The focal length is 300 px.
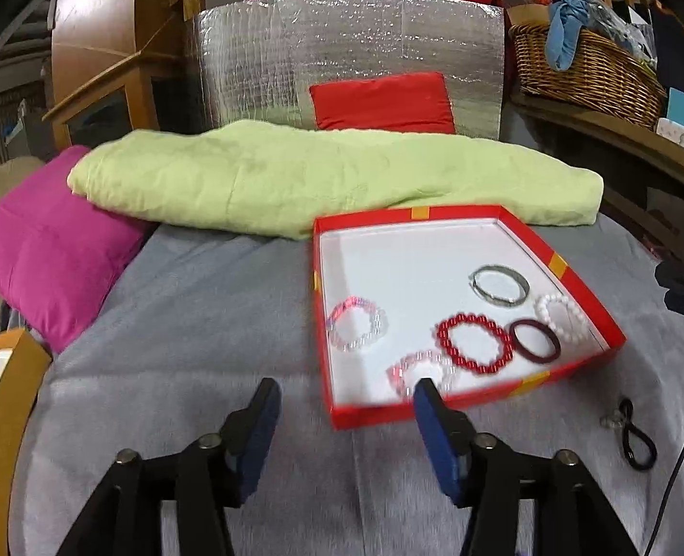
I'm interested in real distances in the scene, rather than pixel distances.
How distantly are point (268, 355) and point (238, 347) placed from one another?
30mm

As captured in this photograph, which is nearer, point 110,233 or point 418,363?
point 418,363

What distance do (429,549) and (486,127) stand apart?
1074mm

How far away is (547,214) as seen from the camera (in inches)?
14.77

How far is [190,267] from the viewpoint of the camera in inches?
13.44

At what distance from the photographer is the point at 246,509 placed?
12.9 cm

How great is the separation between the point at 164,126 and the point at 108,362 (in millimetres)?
763

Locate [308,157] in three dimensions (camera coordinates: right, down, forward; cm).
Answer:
(-4.6, -17.0, 38.7)

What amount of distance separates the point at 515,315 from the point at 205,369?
0.914ft

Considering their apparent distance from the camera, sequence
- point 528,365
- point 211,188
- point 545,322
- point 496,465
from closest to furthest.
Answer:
point 496,465, point 528,365, point 545,322, point 211,188

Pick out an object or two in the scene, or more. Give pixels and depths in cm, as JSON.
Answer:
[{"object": "red tray", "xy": [580, 292], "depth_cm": 23.1}]

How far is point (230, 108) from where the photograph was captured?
80.2 centimetres

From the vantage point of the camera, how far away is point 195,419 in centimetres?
18.0

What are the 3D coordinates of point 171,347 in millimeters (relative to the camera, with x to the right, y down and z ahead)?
(-161, 62, 238)

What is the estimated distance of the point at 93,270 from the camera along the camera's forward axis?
0.990 ft

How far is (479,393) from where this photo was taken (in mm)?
158

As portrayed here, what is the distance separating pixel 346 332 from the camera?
9.37 inches

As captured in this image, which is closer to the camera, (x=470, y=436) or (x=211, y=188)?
(x=470, y=436)
